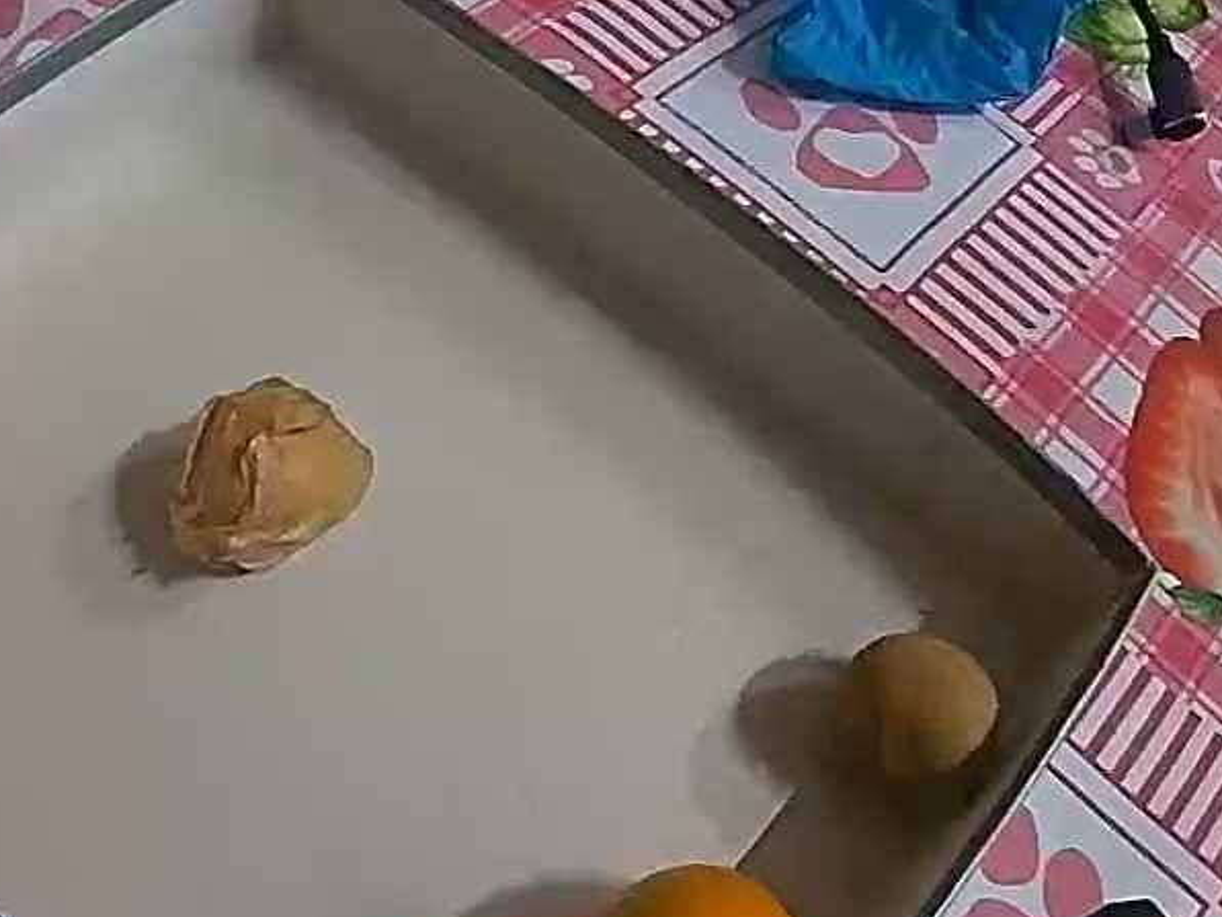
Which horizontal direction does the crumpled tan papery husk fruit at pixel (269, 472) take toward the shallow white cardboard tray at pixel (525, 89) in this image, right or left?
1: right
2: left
1
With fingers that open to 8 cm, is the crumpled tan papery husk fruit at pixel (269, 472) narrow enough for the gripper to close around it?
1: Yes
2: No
1
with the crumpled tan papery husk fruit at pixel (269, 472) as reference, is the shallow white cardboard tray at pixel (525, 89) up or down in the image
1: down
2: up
2
